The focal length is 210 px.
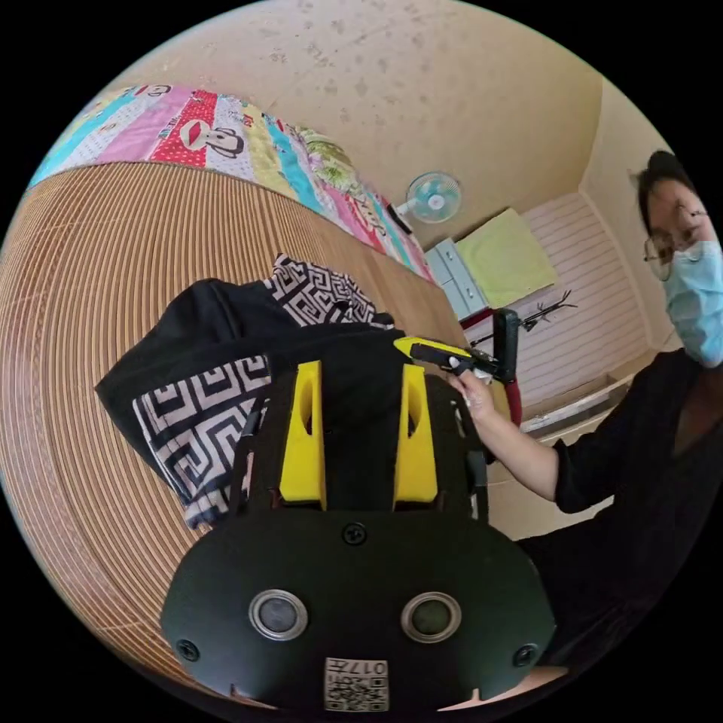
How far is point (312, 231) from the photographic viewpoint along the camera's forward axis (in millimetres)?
438

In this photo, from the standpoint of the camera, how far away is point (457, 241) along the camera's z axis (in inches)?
94.13

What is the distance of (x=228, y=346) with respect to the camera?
0.663ft

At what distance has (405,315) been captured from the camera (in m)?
0.721

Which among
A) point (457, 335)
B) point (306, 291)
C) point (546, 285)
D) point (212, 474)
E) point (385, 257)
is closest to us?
point (212, 474)

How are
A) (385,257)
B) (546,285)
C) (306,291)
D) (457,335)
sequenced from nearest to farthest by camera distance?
(306,291)
(385,257)
(457,335)
(546,285)

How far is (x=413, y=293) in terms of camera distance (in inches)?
35.37

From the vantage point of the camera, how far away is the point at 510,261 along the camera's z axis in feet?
6.756

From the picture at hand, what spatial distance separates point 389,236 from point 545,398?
296.7cm

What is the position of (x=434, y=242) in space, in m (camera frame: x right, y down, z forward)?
(0.892, -1.623, 2.357)

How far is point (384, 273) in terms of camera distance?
72.1 cm

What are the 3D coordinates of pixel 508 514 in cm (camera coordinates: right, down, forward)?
(105.3, 104.9, 113.3)

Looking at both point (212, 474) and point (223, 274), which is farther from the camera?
point (223, 274)

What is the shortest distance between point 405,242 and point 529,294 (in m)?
1.933

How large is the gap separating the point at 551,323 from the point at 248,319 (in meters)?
3.290

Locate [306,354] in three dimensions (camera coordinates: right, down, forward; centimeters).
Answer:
(-7.6, -2.1, 27.3)

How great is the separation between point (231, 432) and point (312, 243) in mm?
426

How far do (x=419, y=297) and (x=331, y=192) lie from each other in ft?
2.020

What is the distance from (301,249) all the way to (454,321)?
1.283 metres

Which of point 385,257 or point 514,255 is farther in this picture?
point 514,255

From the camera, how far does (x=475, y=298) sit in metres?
2.244

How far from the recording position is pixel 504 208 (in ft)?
6.186

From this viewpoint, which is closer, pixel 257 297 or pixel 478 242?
pixel 257 297
